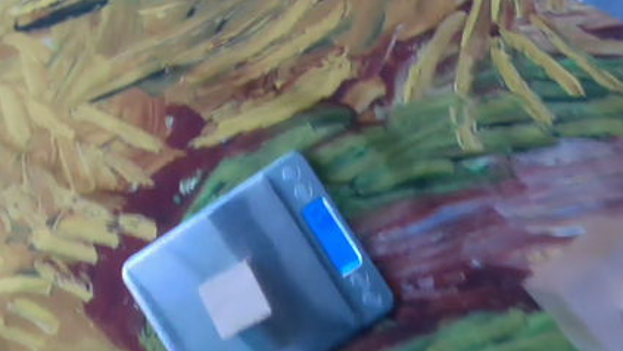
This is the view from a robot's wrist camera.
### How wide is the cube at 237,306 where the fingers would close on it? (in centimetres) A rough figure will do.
Just about 3 cm.

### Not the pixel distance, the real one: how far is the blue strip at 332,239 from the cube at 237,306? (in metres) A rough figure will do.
I get 0.07 m.

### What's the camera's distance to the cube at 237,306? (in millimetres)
347 mm.

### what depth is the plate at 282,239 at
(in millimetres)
Approximately 379 mm.

